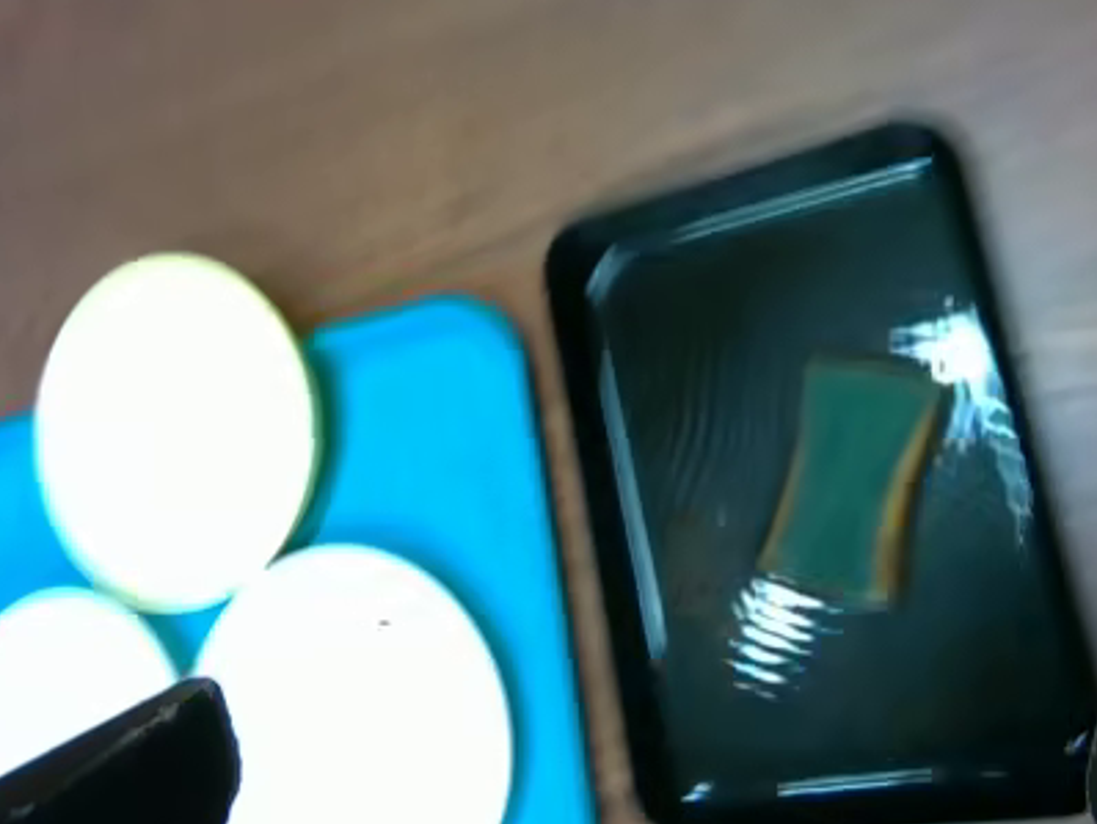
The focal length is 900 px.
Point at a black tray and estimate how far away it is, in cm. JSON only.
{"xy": [822, 717], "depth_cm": 37.8}
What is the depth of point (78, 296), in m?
0.55
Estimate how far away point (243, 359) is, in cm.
48.1
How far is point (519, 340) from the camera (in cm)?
44.7
